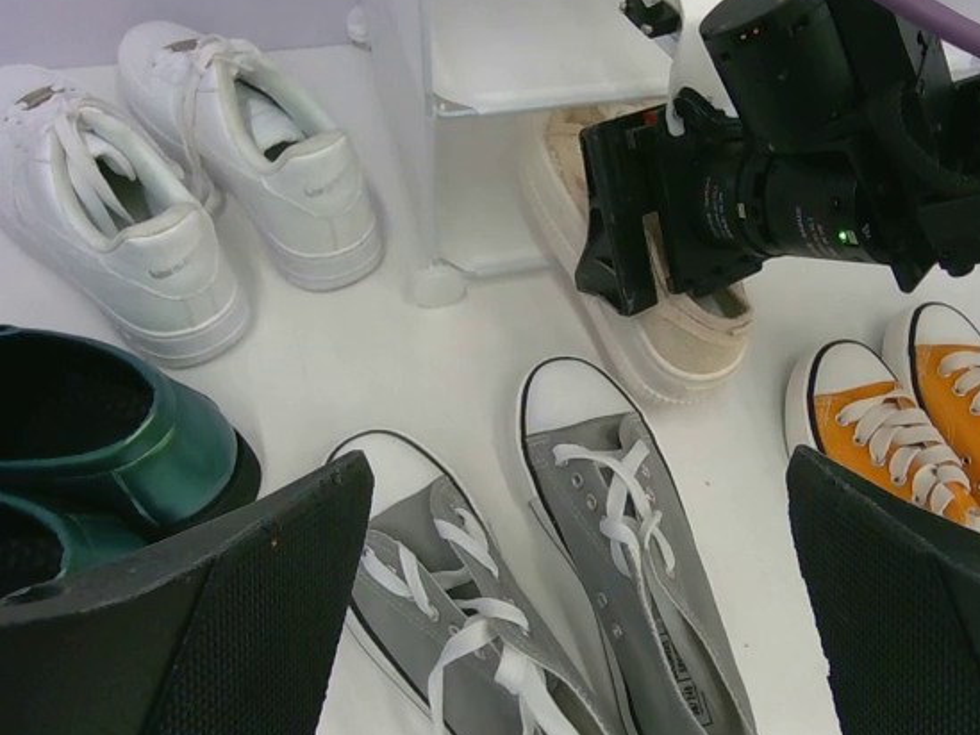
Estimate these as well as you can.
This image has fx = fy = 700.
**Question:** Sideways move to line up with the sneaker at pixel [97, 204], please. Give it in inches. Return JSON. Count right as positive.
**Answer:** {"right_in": -10.9}

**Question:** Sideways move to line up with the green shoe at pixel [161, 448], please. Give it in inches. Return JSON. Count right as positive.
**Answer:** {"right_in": -7.7}

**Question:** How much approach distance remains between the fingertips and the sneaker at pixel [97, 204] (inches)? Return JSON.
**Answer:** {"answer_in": 9.9}

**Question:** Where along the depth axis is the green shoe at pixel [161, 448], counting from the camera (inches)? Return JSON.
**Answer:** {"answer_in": 12.8}

